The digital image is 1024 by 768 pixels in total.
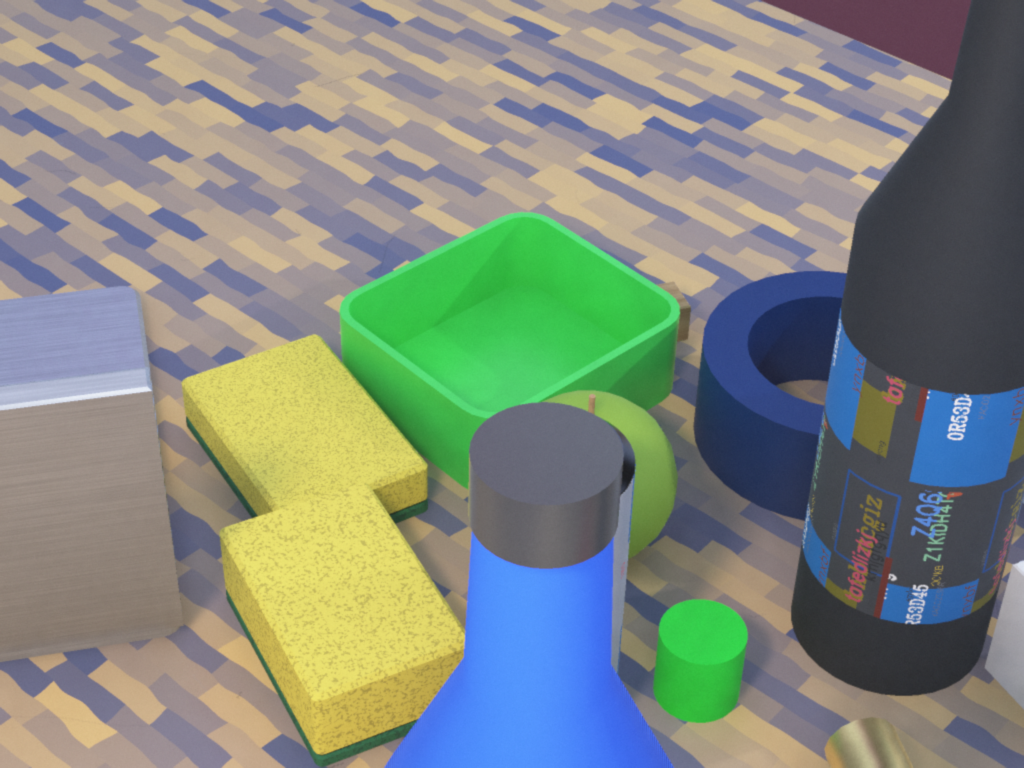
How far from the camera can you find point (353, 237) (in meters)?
0.934

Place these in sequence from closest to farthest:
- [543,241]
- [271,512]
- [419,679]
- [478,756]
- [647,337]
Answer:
1. [478,756]
2. [419,679]
3. [271,512]
4. [647,337]
5. [543,241]

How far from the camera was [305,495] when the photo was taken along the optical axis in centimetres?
75.0

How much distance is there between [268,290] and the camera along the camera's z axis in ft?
2.950

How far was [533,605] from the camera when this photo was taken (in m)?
0.368

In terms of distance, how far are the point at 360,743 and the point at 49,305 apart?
0.976ft

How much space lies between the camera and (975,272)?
588 millimetres

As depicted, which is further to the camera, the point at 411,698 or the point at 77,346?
the point at 77,346

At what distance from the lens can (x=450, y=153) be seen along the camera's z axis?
99.6 cm

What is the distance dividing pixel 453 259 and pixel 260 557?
0.209 meters

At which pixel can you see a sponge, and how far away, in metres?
[301,432], 0.779 metres

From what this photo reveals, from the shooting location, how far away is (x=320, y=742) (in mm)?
669

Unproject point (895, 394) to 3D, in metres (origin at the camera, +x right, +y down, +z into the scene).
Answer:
(0.128, 0.004, 0.624)

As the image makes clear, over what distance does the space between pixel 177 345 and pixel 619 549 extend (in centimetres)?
31.8

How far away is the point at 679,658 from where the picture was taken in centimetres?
68.0

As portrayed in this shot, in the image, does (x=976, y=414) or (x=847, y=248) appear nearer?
(x=976, y=414)

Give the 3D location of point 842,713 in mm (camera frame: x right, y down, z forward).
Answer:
(125, 124, 703)

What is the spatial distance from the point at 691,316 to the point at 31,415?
0.415 metres
